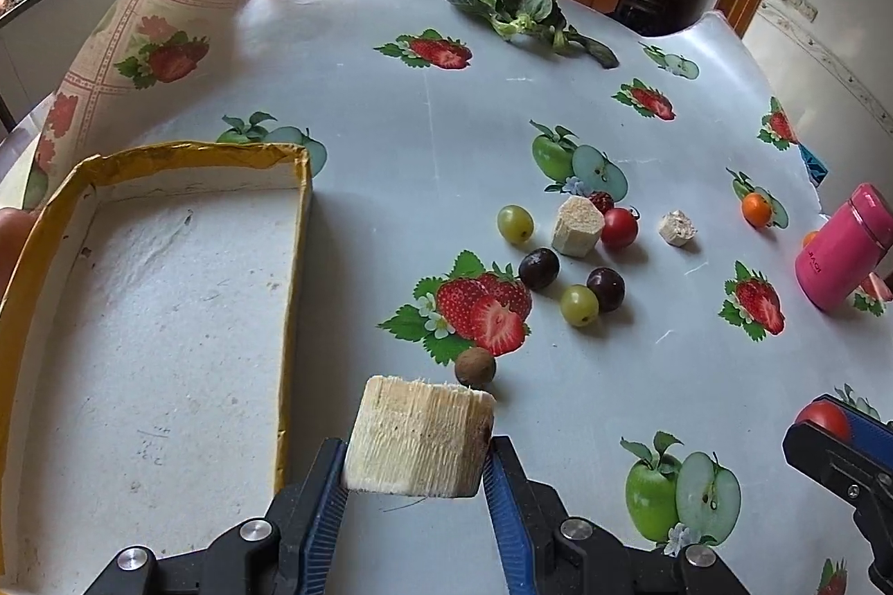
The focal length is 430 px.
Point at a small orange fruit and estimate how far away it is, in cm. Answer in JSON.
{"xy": [756, 210], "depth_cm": 31.3}
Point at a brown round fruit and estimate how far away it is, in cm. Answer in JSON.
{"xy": [476, 367], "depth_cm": 21.8}
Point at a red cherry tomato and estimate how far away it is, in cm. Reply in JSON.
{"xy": [622, 226], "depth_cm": 27.5}
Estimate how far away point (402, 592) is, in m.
0.179
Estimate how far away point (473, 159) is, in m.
0.307
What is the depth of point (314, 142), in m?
0.295
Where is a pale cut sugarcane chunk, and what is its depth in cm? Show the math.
Position in the image: (418, 436)
Opposite edges: (352, 431), (487, 448)
Span in the image = sqrt((487 - 352)**2 + (448 - 431)**2) = 136 px
Real span ~ 3.4 cm
Distance from the camera = focal length * real span / span in the image = 430 * 3.4 / 136 = 10.8 cm
